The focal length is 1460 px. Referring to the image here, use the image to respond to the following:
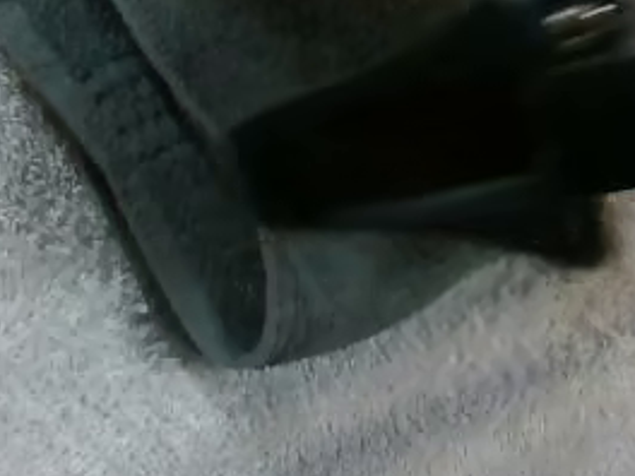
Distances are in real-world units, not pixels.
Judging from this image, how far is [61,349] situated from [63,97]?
0.202 feet

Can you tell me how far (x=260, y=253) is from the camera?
0.363 meters

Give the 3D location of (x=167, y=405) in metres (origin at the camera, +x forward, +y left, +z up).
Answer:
(0.364, 0.037, -0.041)

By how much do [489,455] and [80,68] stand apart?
0.156 meters

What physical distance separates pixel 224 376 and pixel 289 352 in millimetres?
28

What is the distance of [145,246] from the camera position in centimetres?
36.4

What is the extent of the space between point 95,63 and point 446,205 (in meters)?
0.139

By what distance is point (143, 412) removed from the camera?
14.17 inches

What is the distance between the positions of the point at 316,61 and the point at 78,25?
6.2cm

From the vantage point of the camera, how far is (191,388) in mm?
368

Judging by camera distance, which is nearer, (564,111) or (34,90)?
(564,111)

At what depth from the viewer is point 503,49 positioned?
242mm

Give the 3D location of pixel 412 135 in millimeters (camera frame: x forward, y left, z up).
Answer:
(255, -17, 18)

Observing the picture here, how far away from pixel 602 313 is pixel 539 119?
0.220 metres

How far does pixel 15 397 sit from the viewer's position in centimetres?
34.4

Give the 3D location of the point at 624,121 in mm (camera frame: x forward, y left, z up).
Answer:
(235, -50, 19)

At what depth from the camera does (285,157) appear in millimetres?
269

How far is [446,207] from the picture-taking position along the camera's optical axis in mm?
255

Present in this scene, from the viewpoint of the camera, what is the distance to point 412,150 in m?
0.256

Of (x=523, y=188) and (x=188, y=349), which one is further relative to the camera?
(x=188, y=349)

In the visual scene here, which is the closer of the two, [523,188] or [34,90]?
[523,188]
